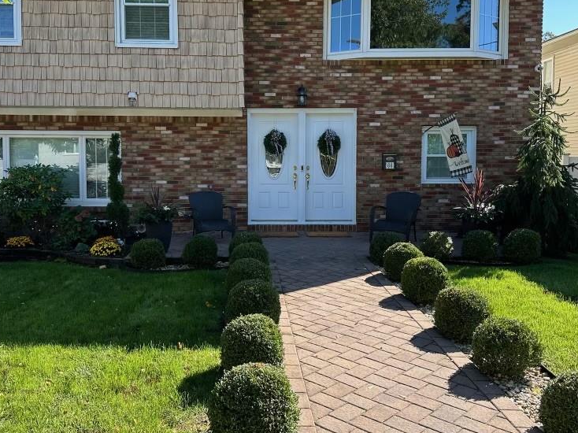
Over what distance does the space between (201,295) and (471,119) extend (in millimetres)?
7054

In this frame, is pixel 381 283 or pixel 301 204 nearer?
pixel 381 283

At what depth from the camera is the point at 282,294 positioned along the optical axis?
6.37m

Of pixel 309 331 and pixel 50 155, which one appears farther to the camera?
pixel 50 155

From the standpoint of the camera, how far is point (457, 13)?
1033 cm

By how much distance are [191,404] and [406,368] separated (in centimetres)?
174

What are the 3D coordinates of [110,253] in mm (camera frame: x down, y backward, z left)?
(567, -8118, 2773)

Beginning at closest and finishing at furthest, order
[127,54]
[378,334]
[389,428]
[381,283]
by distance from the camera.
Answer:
[389,428] → [378,334] → [381,283] → [127,54]

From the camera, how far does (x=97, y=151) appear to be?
1040 centimetres

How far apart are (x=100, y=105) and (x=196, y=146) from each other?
6.42 feet

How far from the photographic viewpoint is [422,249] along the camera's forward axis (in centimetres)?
814

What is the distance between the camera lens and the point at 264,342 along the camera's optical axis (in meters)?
3.57

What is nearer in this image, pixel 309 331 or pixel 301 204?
pixel 309 331

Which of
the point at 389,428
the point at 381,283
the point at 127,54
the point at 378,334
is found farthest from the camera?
the point at 127,54

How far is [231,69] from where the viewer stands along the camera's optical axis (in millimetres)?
9564

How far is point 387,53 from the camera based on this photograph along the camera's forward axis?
10234 mm

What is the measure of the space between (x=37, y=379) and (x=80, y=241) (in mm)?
5166

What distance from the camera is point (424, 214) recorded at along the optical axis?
10.7m

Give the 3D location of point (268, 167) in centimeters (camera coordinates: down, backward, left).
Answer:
(-100, -1065, 41)

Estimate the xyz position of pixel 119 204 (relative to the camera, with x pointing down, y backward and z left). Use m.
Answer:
(-0.22, -9.42, 3.07)

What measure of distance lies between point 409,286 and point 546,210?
3950 millimetres

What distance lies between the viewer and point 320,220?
10.8m

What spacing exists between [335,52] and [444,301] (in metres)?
6.75
